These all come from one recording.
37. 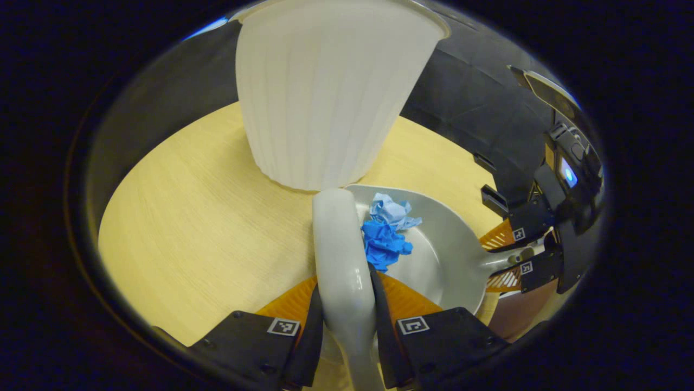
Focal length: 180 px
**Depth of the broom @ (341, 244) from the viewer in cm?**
About 11.4cm.

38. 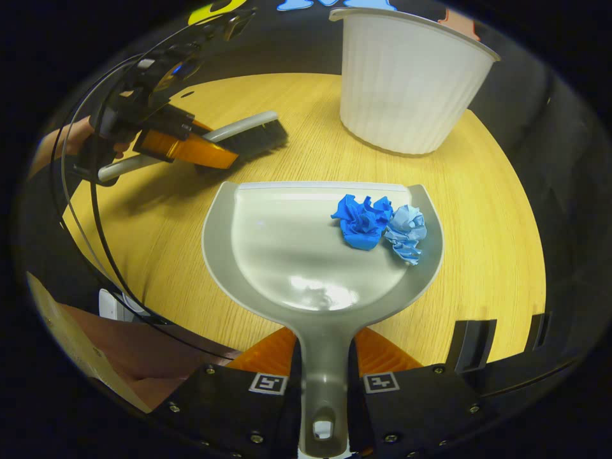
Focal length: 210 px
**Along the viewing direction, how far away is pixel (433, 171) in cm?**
About 23.4cm.

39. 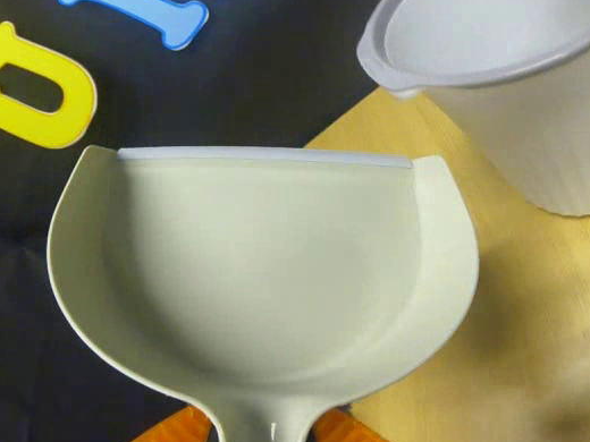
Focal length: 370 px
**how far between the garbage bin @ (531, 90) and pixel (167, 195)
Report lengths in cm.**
About 21.3cm.

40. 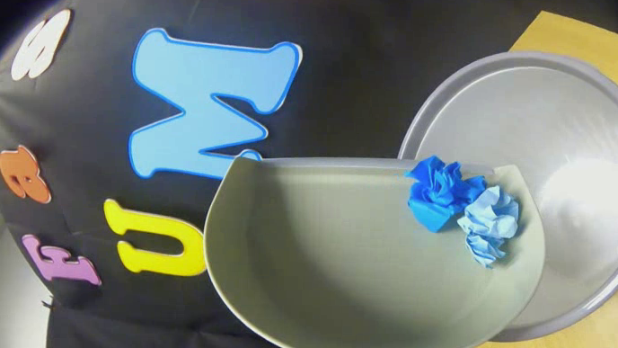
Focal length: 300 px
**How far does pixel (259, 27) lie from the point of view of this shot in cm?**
About 44.4cm.

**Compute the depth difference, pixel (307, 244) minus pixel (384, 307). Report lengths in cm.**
About 3.4cm.

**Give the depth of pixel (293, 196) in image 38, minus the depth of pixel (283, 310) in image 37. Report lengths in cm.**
12.1cm.

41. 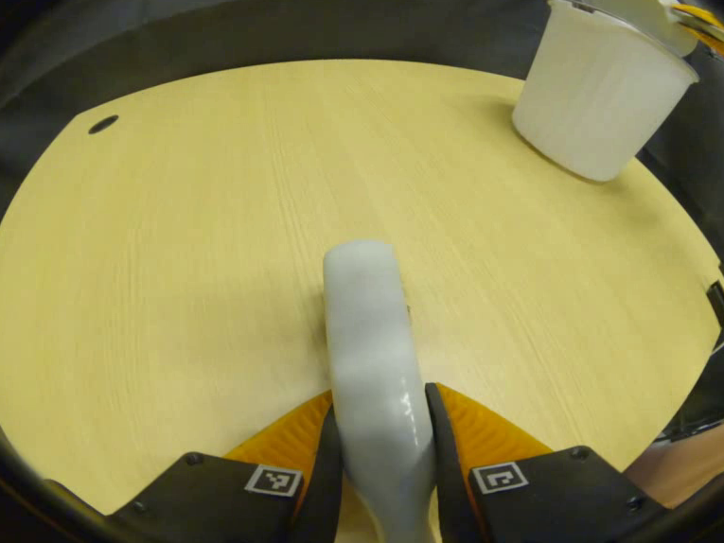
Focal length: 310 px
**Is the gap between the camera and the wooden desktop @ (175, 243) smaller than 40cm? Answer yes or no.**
Yes.

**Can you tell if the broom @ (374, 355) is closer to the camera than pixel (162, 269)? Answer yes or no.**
Yes.

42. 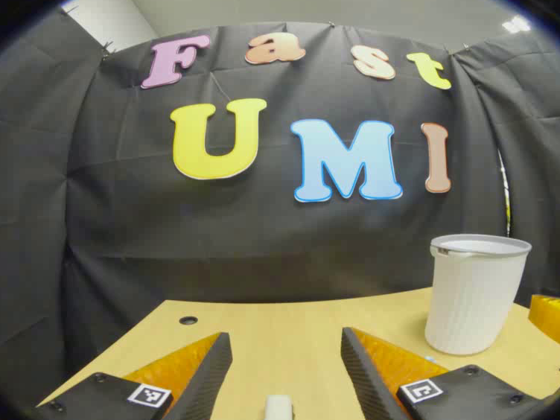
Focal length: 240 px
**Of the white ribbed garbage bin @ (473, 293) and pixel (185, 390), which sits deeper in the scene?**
The white ribbed garbage bin @ (473, 293).

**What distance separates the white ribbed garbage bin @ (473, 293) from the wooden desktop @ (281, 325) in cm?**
About 49.7cm.

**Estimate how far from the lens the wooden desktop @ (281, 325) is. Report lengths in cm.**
About 59.0cm.

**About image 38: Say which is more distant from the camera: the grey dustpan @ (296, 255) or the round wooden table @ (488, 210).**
The round wooden table.

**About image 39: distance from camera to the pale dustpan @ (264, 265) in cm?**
About 16.9cm.

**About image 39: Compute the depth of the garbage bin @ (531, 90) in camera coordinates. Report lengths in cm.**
About 16.0cm.

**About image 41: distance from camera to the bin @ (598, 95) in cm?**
About 18.3cm.

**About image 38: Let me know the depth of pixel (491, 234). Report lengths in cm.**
About 18.8cm.

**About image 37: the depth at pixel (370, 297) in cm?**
About 9.2cm.

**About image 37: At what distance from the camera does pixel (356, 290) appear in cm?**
About 9.3cm.

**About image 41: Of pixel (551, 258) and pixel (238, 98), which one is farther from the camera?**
Pixel (238, 98).

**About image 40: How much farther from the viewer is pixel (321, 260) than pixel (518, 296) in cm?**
About 6.5cm.

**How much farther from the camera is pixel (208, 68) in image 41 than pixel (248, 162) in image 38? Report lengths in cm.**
8.4cm.

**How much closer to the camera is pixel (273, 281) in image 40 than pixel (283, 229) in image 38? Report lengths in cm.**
2.4cm.

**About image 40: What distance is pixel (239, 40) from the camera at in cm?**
About 45.2cm.

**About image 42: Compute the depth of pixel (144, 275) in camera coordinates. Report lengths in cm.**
About 71.3cm.

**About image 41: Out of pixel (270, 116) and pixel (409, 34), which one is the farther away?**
Pixel (409, 34).

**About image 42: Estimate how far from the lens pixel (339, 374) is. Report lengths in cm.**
About 36.1cm.

